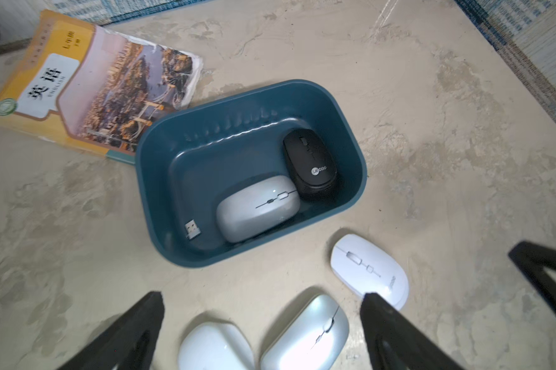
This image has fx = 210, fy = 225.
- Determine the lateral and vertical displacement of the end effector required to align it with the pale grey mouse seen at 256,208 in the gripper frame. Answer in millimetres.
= 10 to the left / 52 down
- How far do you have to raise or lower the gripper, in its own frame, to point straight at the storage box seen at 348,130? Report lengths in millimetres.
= 26 up
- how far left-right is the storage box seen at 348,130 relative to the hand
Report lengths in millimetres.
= 101 to the right
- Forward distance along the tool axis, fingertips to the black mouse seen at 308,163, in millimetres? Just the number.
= 193
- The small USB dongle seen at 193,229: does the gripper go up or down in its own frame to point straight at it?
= down
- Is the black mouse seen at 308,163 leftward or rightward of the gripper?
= right
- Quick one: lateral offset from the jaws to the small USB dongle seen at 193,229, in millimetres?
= 88 to the left
